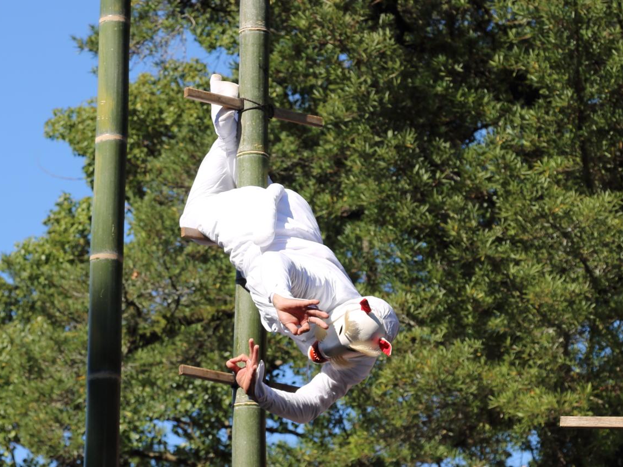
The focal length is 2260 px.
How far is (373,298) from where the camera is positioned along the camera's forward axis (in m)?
9.09

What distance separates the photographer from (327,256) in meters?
9.43

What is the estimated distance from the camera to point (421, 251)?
20.3 m

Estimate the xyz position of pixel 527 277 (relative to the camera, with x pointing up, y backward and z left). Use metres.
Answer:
(-0.36, -18.43, -1.76)

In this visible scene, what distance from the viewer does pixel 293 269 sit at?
8.77 metres

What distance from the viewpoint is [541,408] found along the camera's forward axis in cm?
1759

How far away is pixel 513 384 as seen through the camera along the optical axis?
18212 mm

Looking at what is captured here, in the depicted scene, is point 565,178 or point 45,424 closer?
point 565,178

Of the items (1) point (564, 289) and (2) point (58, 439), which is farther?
(2) point (58, 439)

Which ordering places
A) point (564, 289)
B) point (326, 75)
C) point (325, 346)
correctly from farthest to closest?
point (326, 75) > point (564, 289) > point (325, 346)

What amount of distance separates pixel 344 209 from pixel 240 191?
42.5ft

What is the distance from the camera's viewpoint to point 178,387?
928 inches

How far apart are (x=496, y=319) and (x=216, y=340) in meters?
5.15

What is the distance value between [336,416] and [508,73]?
3.73 m

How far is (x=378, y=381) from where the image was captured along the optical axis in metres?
19.2

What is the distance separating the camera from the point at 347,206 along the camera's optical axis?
21.7 meters

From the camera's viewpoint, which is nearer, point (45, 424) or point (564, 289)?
point (564, 289)

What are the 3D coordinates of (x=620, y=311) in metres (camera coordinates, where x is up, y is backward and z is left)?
(-0.64, -18.56, -2.53)

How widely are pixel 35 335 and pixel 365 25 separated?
569cm

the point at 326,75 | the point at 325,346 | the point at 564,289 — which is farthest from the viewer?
the point at 326,75

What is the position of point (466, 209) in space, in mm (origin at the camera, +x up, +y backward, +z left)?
(207, -19679, -1350)

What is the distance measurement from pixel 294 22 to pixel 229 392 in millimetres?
4164

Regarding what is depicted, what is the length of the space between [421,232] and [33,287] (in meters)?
8.72
